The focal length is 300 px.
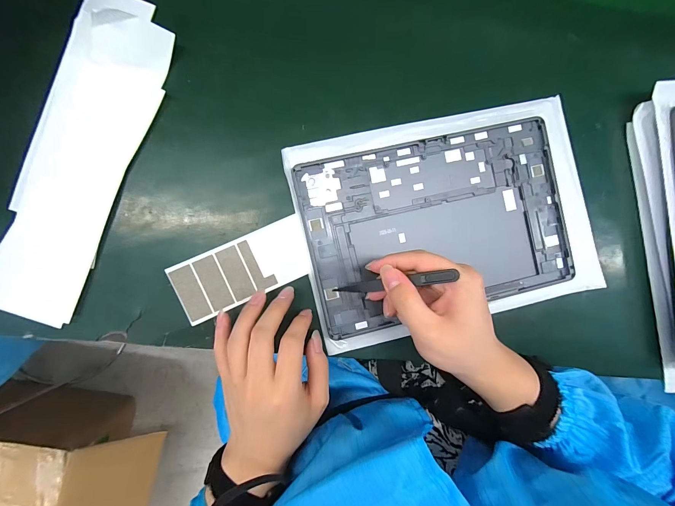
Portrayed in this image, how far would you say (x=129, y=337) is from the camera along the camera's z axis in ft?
0.89

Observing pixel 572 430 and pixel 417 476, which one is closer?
pixel 417 476

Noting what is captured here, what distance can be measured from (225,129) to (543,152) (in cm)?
31.4

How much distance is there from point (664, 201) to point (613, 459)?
0.830 ft

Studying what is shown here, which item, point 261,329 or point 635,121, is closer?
point 261,329

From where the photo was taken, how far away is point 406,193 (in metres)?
0.29

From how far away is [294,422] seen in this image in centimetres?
23.7

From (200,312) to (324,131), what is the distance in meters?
0.21

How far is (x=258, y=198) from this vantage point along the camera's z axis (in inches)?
11.19

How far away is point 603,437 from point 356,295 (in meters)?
0.23

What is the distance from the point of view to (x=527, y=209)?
0.31m

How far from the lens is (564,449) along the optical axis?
24.0 cm

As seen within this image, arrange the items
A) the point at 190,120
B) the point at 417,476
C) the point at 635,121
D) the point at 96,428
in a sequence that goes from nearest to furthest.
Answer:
the point at 417,476 < the point at 190,120 < the point at 635,121 < the point at 96,428

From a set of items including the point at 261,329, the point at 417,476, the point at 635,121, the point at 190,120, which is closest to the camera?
the point at 417,476

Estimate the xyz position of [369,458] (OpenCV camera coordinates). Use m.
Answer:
(0.022, 0.142, 0.209)

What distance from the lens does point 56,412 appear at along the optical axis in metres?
0.72

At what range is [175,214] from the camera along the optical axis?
0.909ft

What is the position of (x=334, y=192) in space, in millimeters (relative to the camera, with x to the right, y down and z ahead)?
(-3, -57, 286)

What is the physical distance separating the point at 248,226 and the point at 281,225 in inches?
1.22

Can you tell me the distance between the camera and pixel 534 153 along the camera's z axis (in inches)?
12.01

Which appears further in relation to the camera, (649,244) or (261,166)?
(649,244)

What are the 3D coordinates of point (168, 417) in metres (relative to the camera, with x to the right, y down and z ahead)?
(-0.554, 0.540, 0.987)

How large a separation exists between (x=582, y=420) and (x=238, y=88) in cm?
41.4
